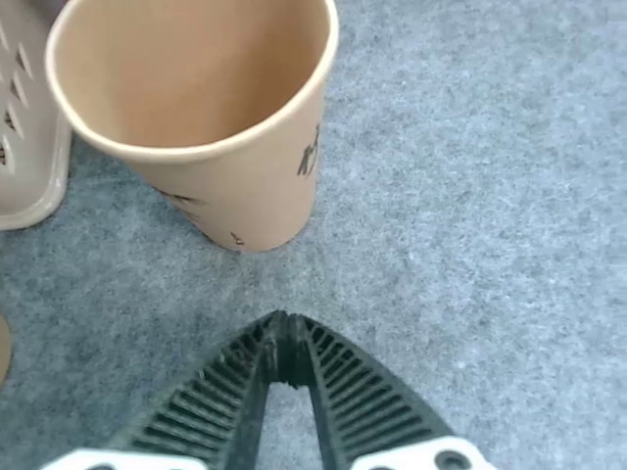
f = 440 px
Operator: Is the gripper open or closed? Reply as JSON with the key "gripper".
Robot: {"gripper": "closed"}
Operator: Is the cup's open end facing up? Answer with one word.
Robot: Yes
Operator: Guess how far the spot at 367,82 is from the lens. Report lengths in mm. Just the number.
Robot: 212
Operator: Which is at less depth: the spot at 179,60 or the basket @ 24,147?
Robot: spot at 179,60
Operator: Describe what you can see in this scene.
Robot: A light tan cup with dark markings stands on a mottled grey-blue surface, with the black ribbed fingers of a gripper in front of it. Part of a pale container with holes in its side shows at the left edge, and below it a small part of another tan object is just in view.
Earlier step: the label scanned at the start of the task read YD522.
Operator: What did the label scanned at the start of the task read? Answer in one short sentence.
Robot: The label read YD522.
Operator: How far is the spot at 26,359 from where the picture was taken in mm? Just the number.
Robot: 171
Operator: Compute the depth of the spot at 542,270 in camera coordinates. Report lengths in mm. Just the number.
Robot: 171
